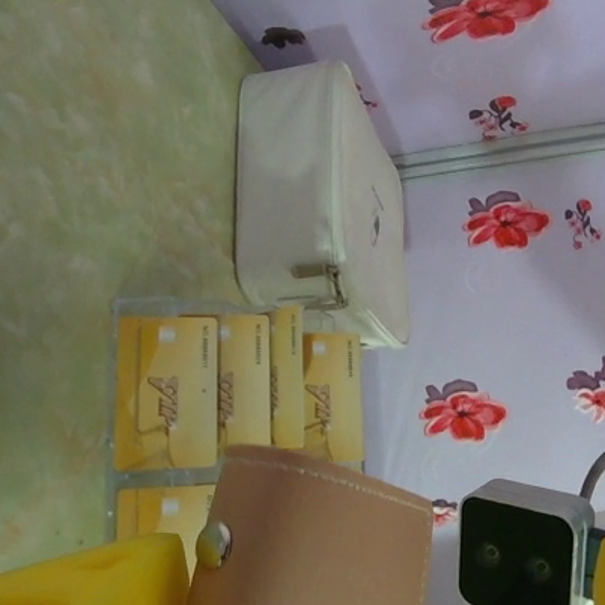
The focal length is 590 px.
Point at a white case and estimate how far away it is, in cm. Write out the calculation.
Location: (318, 184)
Edge pixels: (309, 66), (323, 309)
Size in pixels = √((323 - 309)² + (309 - 66)²) = 243 px
Physical size ≈ 21.5 cm
Depth = focal length · physical size / size in pixels = 590 · 21.5 / 243 = 52.2 cm
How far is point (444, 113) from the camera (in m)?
0.755
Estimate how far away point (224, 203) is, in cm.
48.1
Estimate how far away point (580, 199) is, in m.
0.828
